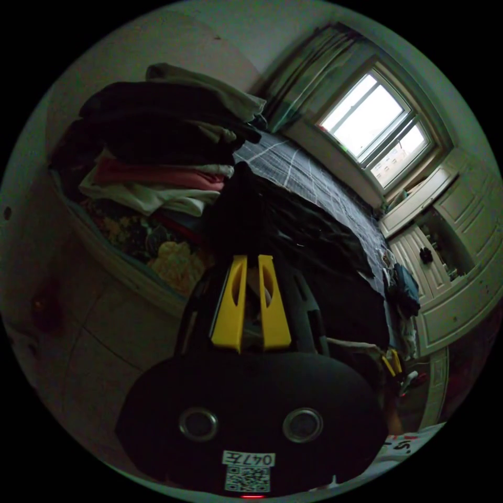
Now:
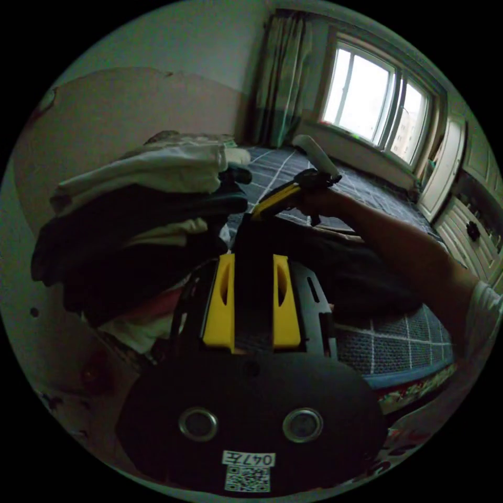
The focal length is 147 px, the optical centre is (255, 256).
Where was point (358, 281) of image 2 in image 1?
[313, 230]
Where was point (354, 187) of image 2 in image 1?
[327, 186]
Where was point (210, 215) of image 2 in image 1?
[238, 134]
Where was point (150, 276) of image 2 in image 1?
[186, 149]
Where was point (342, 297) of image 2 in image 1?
[301, 232]
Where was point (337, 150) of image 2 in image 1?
[322, 154]
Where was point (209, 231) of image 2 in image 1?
[231, 144]
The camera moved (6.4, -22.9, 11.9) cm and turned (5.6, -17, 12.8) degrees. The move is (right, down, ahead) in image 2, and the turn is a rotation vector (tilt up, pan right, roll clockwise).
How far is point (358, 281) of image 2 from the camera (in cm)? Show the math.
In image 1: (313, 230)
Lens distortion: too large to triangulate
Depth ≈ 44.0 cm
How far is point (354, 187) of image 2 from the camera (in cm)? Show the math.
In image 1: (327, 186)
Lens distortion: too large to triangulate
Depth ≈ 125.4 cm
